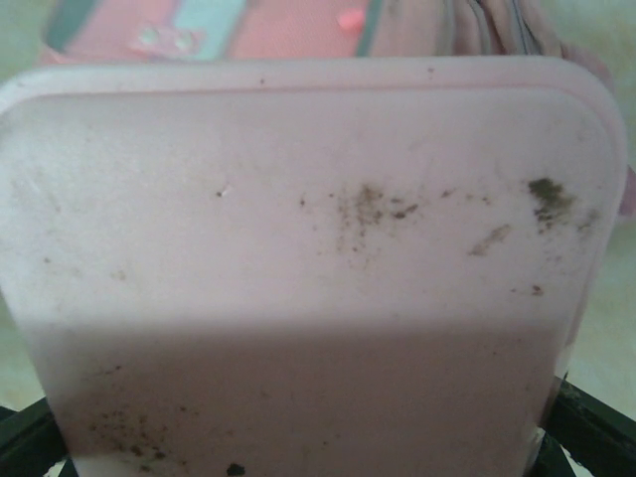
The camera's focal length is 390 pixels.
### Between the spot at pixel (x=21, y=387) and the spot at pixel (x=557, y=24), which is further from where the shot was taken?
The spot at pixel (x=21, y=387).

### Between the spot at pixel (x=592, y=38) and the spot at pixel (x=32, y=389), which is further from where the shot was taken?
The spot at pixel (x=32, y=389).

### How far apart, point to point, are the spot at pixel (x=21, y=387) and the spot at pixel (x=557, y=24)?
51.3 centimetres.

### Estimate the distance that separates the spot at pixel (x=32, y=389) and the spot at pixel (x=592, y=38).
51.5 centimetres.

